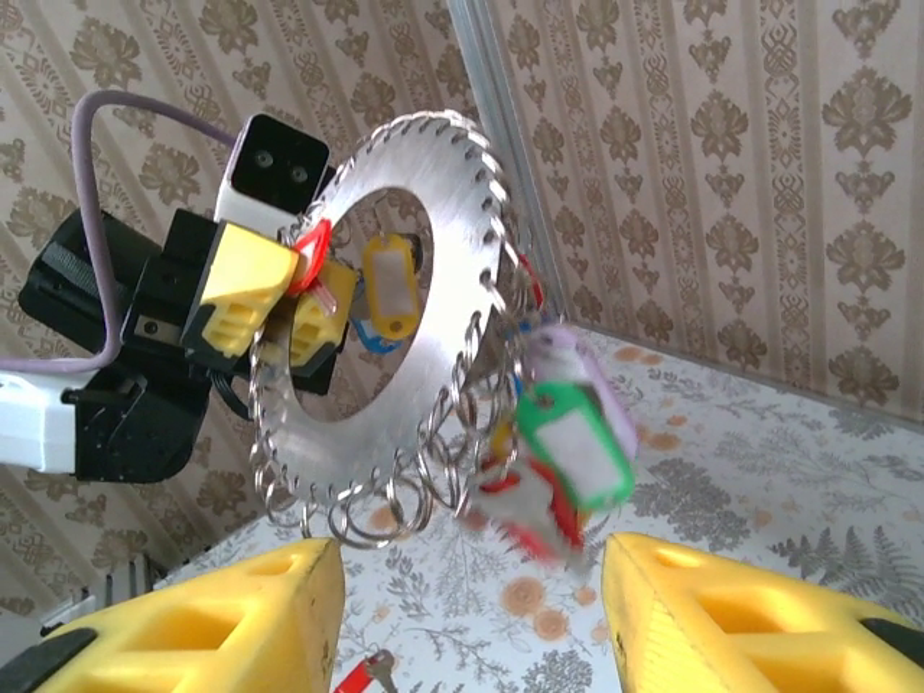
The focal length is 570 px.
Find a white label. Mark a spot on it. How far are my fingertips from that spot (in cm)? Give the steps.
Where the fingertips would meet: pixel (473, 560), depth ≈ 9.3 cm
White label: pixel (569, 441), depth ≈ 15.2 cm
Ahead = object depth − fingertip depth = 15.2 − 9.3 = 5.9 cm
Right of the fingertips ≈ 2.7 cm
Down from the fingertips ≈ -1.0 cm
Distance = √(ahead² + right² + down²) = √(5.9² + 2.7² + (-1.0)²) = 6.6 cm
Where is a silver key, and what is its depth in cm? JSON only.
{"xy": [380, 664], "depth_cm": 49.6}
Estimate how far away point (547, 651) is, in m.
0.460
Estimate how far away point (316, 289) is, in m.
0.215
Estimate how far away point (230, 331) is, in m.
0.233
